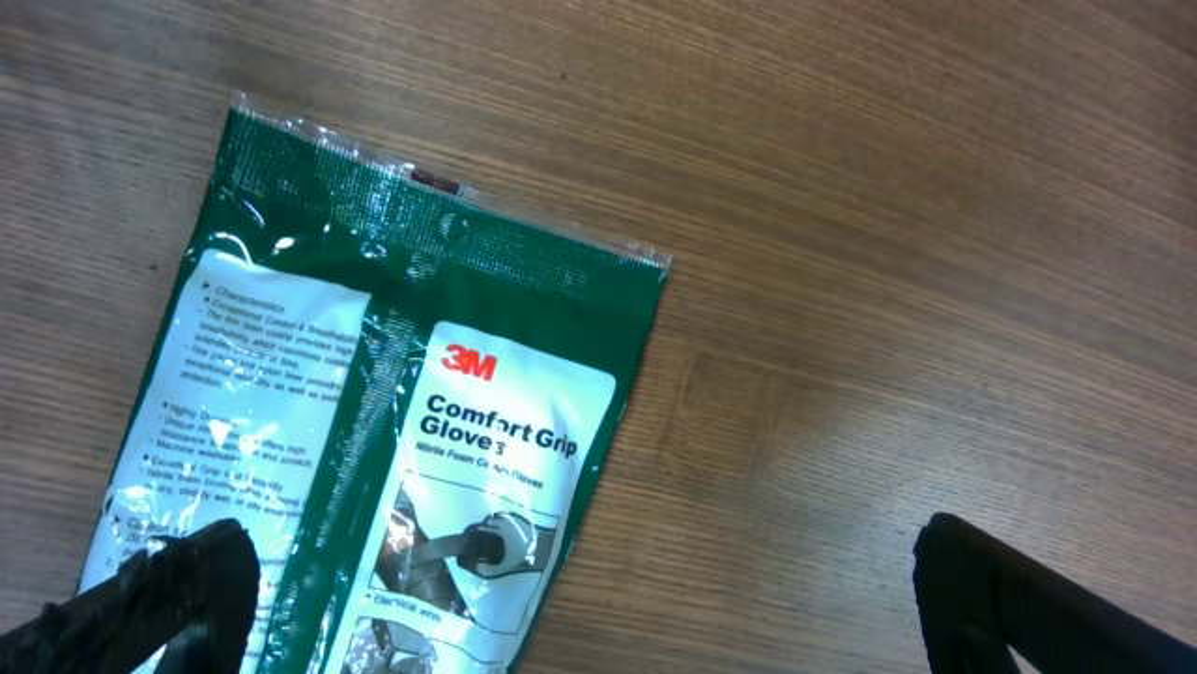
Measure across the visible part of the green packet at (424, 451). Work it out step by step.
Actual size ~ 14.2 cm
Edge pixels: (154, 349), (583, 512)
Size in the image = sqrt((583 - 154)**2 + (512 - 349)**2) = 459 px
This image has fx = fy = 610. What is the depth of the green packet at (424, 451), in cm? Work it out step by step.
Distance = focal length * actual size / size in the image = 610 * 14.2 / 459 = 18.9 cm
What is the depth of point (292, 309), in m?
0.187
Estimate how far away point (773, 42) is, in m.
0.227
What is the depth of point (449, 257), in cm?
20.0
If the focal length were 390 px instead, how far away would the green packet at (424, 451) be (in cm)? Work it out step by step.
Distance = focal length * actual size / size in the image = 390 * 14.2 / 459 = 12.1 cm
